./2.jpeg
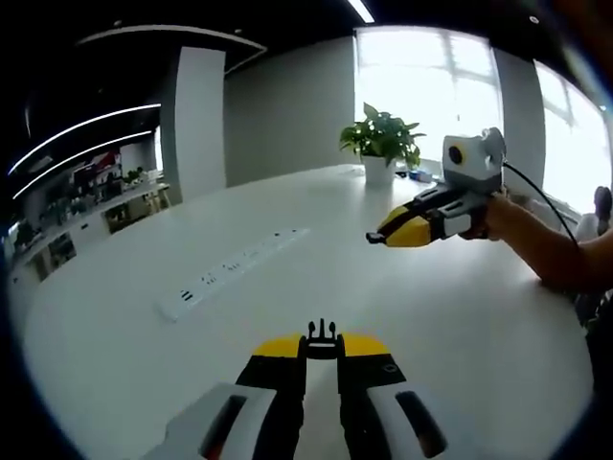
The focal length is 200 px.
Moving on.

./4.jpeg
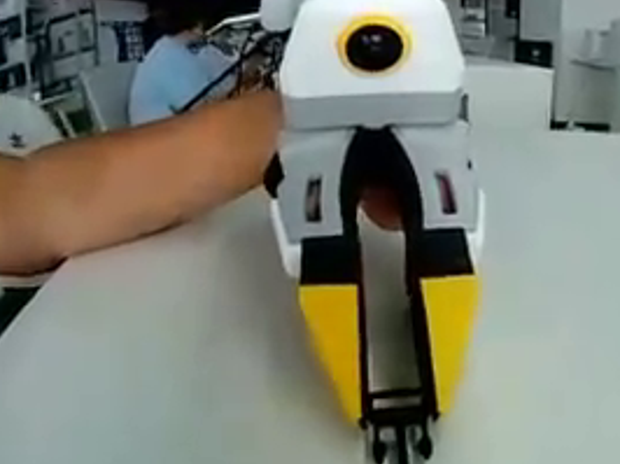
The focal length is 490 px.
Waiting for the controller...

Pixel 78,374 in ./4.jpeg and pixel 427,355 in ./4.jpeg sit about 17 cm from each other.
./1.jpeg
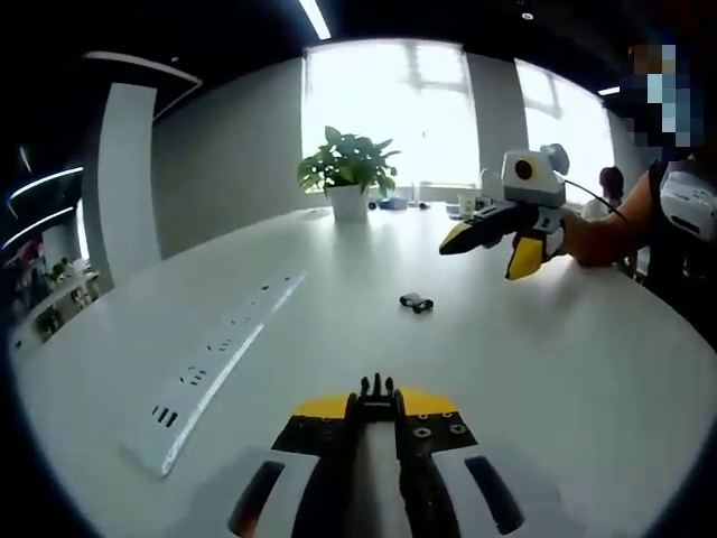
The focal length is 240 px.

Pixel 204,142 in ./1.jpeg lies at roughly 174 cm from the camera.
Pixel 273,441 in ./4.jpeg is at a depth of 17 cm.
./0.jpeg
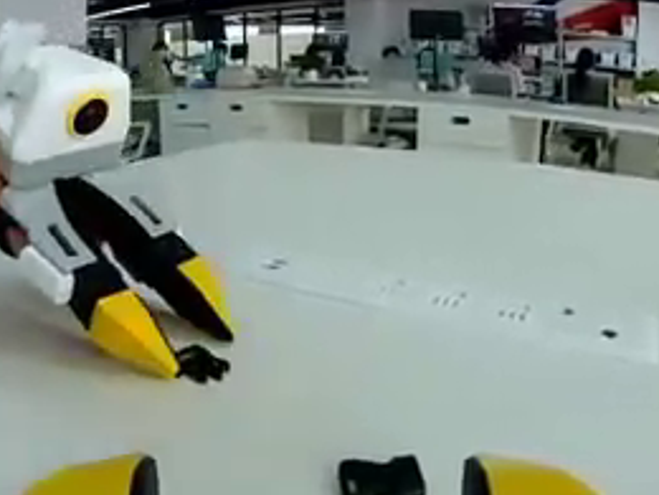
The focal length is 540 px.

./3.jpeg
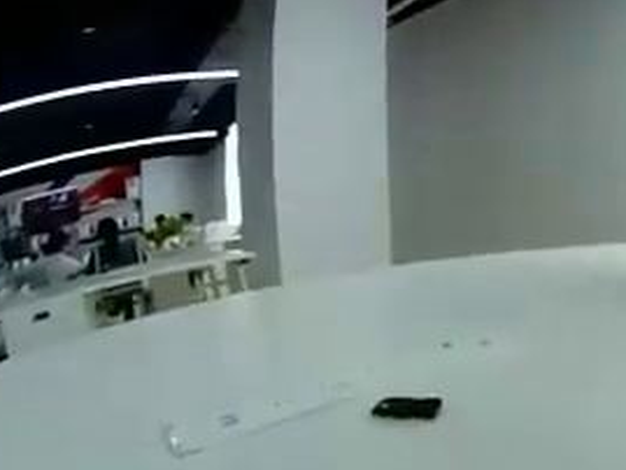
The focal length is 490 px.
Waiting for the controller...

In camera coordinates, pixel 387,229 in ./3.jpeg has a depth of 274 cm.
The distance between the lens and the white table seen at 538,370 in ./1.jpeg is 12 cm.
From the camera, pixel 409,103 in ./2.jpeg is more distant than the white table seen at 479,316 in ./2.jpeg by 149 cm.
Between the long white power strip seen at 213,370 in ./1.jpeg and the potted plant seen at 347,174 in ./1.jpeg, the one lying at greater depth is the potted plant.
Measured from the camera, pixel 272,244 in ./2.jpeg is 35 cm away.
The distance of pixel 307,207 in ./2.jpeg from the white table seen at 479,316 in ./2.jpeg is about 46 cm.
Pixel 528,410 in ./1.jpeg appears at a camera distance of 10 cm.
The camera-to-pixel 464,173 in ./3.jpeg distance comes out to 295 cm.
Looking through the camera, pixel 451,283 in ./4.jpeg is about 17 cm away.
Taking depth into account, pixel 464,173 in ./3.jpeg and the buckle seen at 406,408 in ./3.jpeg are 284 cm apart.
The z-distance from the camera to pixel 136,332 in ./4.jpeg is 25 cm.
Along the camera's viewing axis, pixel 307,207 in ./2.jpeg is 53 cm out.
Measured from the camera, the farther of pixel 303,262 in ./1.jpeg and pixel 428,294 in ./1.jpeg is pixel 303,262 in ./1.jpeg.
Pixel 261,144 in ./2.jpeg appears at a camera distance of 251 cm.
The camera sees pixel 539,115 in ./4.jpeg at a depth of 194 cm.
